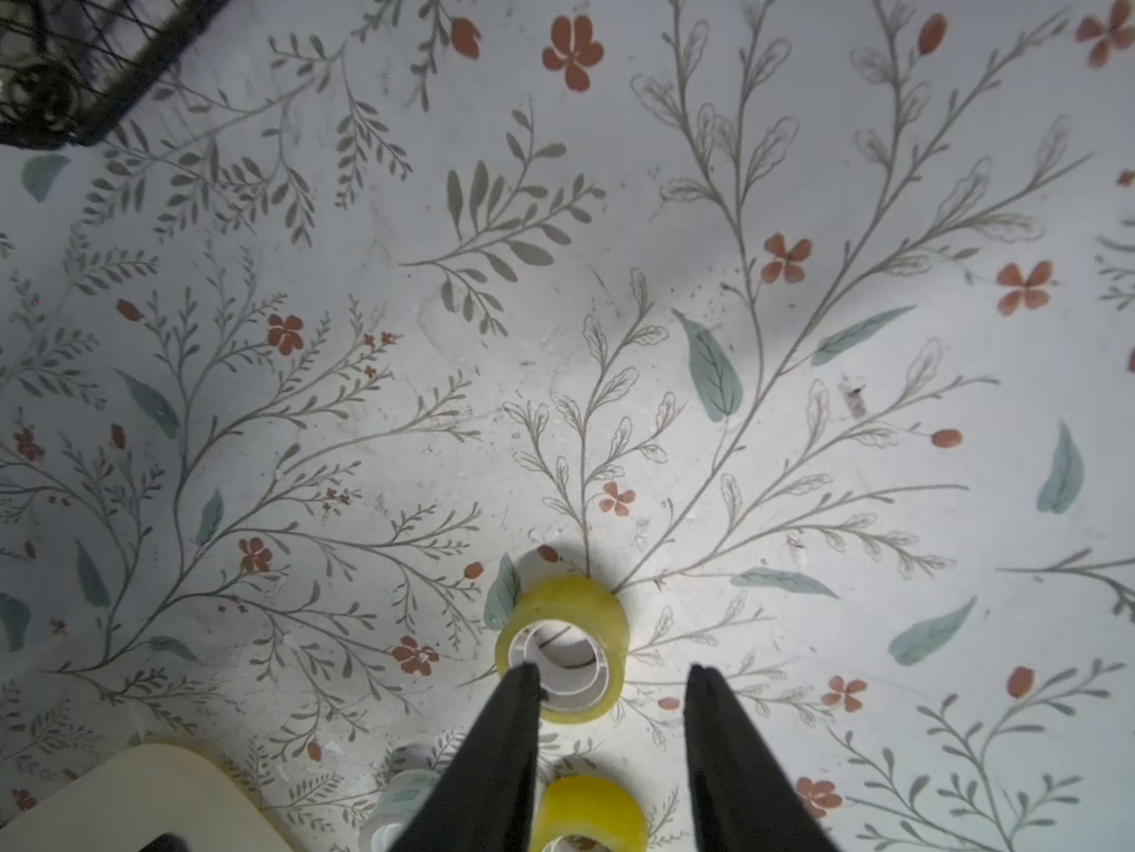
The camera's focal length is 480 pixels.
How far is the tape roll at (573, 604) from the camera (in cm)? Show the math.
Actual size ≈ 4.6 cm
Edges: (520, 598), (618, 697)
Apparent size = √((618 - 520)² + (697 - 598)²) = 139 px
Distance = focal length × actual size / apparent size = 480 × 4.6 / 139 = 15.9 cm
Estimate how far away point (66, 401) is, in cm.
19.2
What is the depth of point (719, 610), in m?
0.17
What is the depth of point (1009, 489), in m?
0.14
